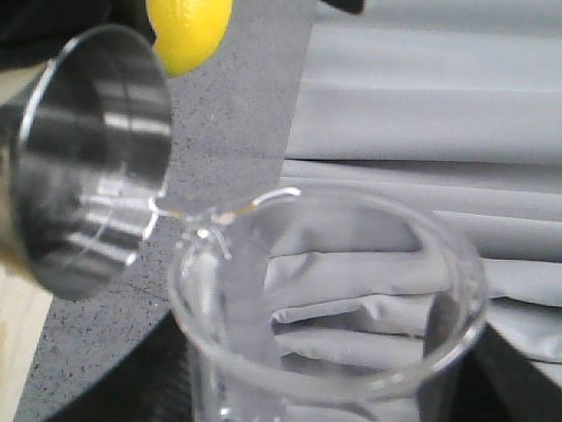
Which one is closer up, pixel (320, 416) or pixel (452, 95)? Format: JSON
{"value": "pixel (320, 416)"}
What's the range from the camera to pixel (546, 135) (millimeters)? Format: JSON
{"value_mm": 611}
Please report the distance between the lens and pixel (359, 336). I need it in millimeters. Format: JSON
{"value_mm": 127}
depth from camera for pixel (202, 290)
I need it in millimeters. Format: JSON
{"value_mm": 102}
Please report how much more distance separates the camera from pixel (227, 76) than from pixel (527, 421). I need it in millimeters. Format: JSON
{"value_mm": 446}
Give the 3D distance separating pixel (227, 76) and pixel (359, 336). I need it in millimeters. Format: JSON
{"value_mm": 424}
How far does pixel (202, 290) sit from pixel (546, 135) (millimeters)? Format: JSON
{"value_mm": 595}
